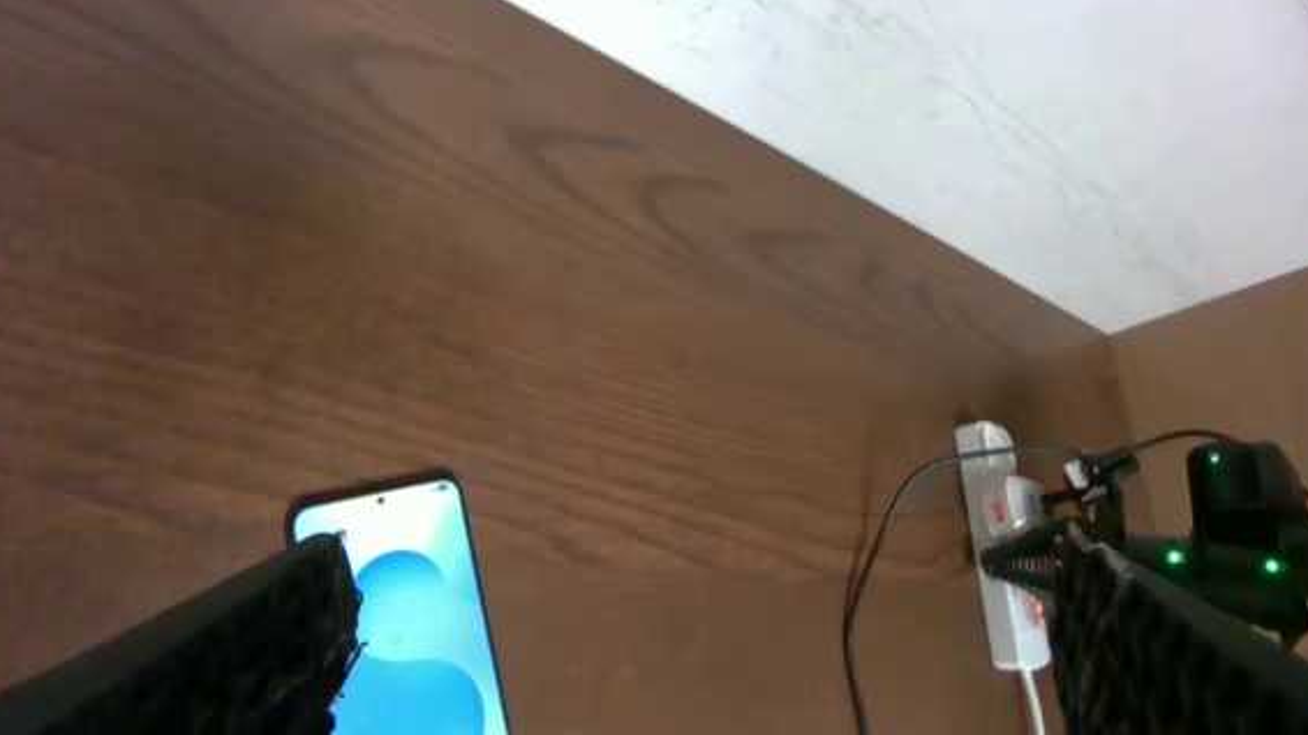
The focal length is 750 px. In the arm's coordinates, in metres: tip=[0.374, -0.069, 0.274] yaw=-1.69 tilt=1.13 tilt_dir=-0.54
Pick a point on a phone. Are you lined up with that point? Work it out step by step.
Phone: at (421, 687)
Spot straight below the gripper: (221, 680)
Error right in the picture: about 0.072 m
Error up in the picture: about 0.002 m
Picture right, in the arm's axes = (cos(yaw), sin(yaw)) = (cos(-1.69), sin(-1.69)) = (-0.119, -0.993)
Picture up, in the arm's axes = (-sin(yaw), cos(yaw)) = (0.993, -0.119)
Move = error right * picture right + error up * picture up = 0.072 * (-0.119, -0.993) + 0.002 * (0.993, -0.119) = (-0.007, -0.072) m
Target = tip + move = (0.374, -0.069) + (-0.007, -0.072) = (0.367, -0.141) m
Length of the move = sqrt((-0.007)^2 + (-0.072)^2) = 0.072 m
Lined up (within 0.02 m)? 0.072 >= 0.02, so no
